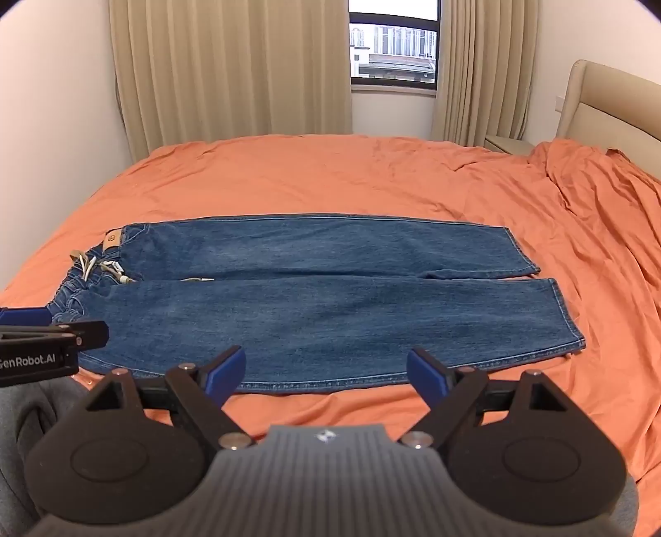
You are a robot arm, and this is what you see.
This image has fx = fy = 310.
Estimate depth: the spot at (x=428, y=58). 56.9 in.
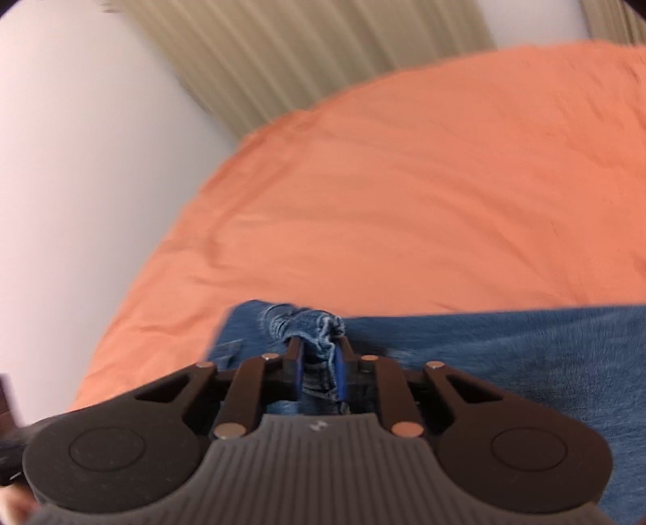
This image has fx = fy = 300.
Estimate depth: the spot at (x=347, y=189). 14.0 in.
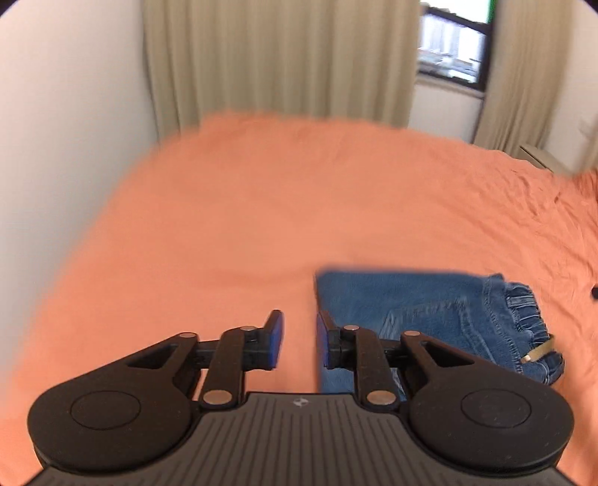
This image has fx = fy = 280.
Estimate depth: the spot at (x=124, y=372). 2.5 in.
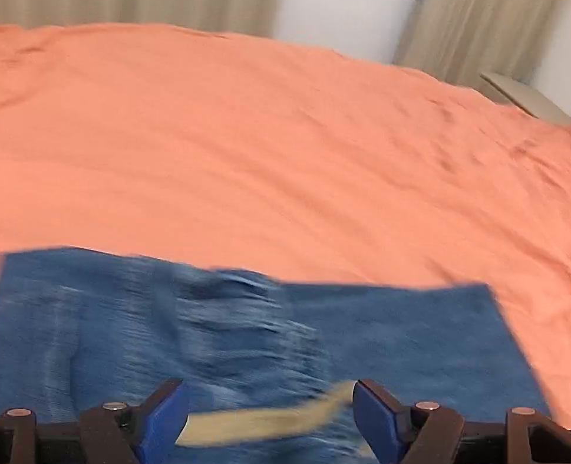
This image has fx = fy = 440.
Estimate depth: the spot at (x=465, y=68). 58.0 in.
